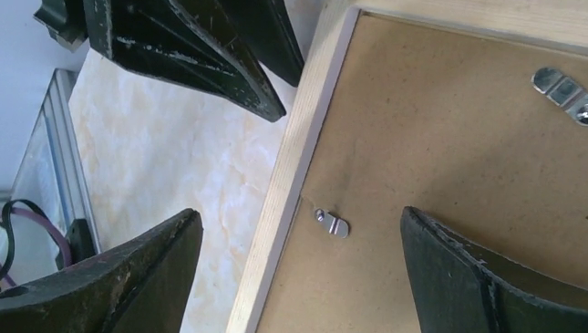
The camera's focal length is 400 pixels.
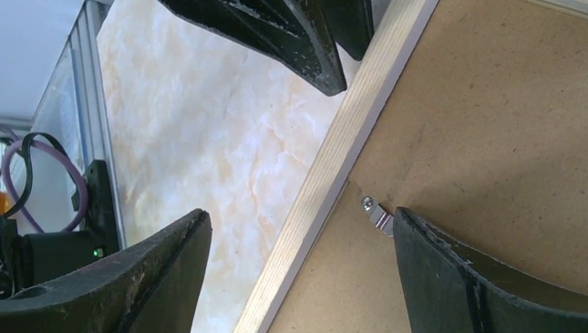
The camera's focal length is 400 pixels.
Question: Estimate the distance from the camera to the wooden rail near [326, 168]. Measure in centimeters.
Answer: 17.3

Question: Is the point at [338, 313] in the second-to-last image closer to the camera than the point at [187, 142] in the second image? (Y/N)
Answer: Y

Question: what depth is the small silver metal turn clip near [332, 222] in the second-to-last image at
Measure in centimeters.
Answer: 17.7

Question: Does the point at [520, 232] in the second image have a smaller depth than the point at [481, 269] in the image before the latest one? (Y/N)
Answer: N

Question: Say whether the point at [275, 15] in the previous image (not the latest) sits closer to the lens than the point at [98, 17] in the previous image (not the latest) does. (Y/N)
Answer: N

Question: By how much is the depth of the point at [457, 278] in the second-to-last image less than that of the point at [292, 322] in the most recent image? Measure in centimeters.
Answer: 10.0

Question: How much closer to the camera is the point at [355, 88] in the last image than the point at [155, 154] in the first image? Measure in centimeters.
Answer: 16.2

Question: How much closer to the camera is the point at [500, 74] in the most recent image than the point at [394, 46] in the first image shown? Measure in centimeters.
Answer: 2.9

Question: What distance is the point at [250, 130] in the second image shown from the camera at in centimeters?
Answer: 24.4

